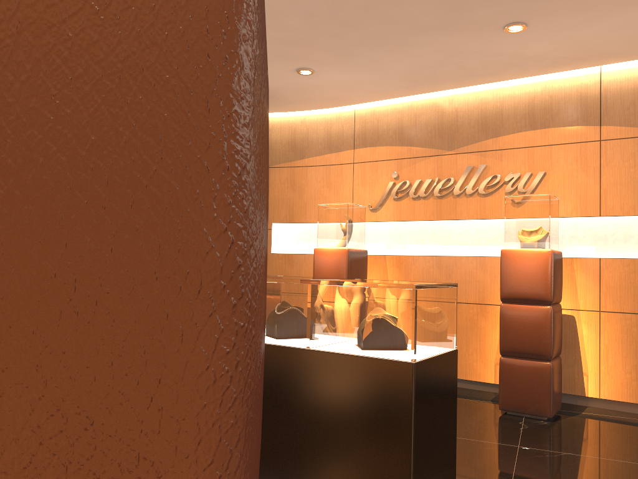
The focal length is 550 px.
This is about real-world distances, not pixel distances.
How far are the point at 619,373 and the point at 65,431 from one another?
5.90 metres

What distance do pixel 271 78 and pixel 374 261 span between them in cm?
244

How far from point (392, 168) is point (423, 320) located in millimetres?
4114

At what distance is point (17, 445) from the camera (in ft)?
0.78

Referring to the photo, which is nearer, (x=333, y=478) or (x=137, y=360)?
(x=137, y=360)

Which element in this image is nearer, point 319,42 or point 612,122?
point 319,42

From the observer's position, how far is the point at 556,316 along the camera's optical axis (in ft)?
16.1

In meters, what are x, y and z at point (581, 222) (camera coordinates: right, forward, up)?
(2.60, 5.47, 0.16)

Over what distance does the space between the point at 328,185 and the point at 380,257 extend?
1.20 m

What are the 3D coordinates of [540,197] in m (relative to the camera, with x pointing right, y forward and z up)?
(1.99, 4.96, 0.38)

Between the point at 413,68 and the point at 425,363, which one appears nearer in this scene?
the point at 425,363

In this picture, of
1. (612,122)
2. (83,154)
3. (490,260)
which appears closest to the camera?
(83,154)

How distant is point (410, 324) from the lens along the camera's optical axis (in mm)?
2670

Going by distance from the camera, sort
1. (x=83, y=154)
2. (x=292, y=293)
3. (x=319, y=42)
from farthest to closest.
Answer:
(x=319, y=42)
(x=292, y=293)
(x=83, y=154)

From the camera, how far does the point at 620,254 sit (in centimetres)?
527

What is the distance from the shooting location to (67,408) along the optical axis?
242 millimetres

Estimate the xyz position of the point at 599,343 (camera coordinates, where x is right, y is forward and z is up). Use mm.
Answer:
(2699, 5326, -1006)

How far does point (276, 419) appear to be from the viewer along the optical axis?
10.1 feet

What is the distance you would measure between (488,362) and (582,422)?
123cm

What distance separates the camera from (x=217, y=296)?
26cm

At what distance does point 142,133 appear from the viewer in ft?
0.83

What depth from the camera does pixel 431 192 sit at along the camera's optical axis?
6.36m

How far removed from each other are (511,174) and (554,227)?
96cm
